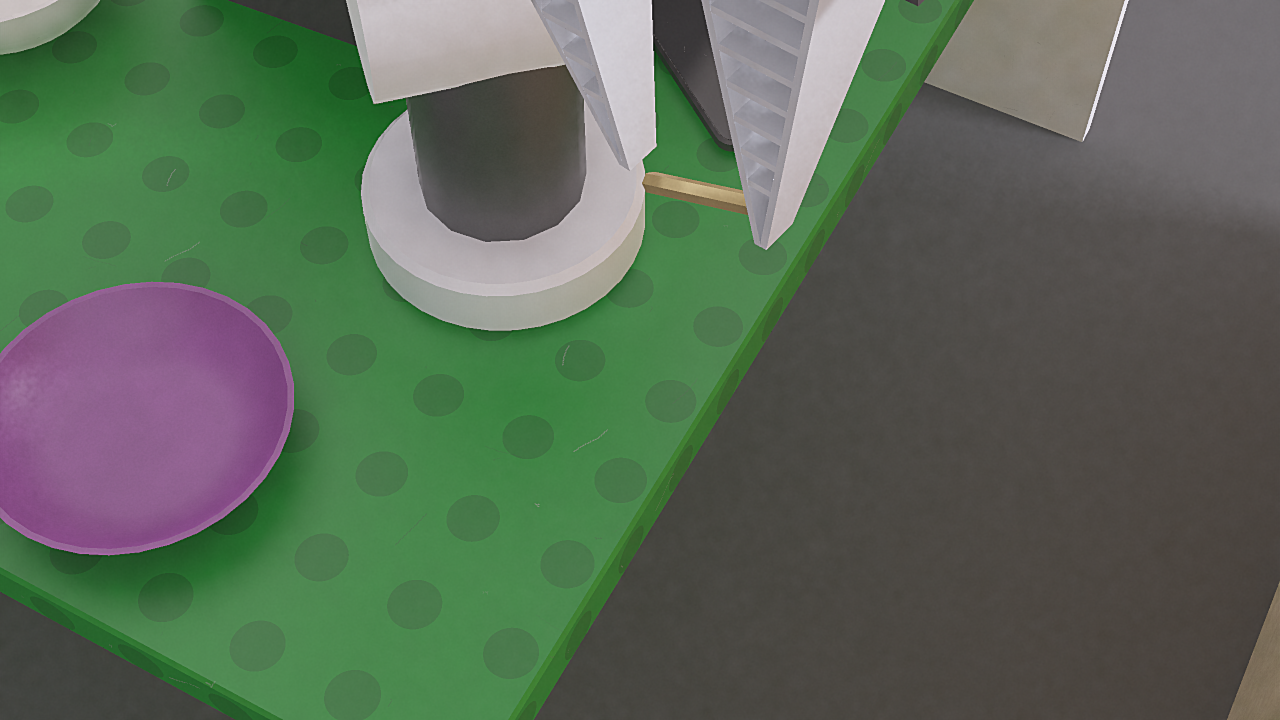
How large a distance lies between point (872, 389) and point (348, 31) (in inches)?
29.56

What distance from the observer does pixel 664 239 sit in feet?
2.89

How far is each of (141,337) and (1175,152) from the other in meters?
1.18

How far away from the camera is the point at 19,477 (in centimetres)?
79.2

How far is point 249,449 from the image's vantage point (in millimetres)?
803

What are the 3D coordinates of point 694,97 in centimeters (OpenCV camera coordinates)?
(2.8, -13.4, 92.4)

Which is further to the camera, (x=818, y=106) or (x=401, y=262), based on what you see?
(x=401, y=262)

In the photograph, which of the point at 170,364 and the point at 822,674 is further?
the point at 822,674

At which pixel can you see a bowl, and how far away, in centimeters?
[138, 417], 81.9 centimeters

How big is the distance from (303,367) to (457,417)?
78 mm

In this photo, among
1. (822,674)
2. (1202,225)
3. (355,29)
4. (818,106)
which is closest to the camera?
(818,106)

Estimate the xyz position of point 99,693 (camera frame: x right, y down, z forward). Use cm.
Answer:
(-42.4, 26.2, 141.9)

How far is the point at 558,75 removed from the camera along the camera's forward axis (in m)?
0.77

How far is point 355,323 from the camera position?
0.85 m

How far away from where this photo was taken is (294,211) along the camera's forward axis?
89.2 centimetres

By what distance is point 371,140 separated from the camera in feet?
3.01

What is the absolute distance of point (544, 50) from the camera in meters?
0.73

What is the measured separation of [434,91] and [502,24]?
58 mm
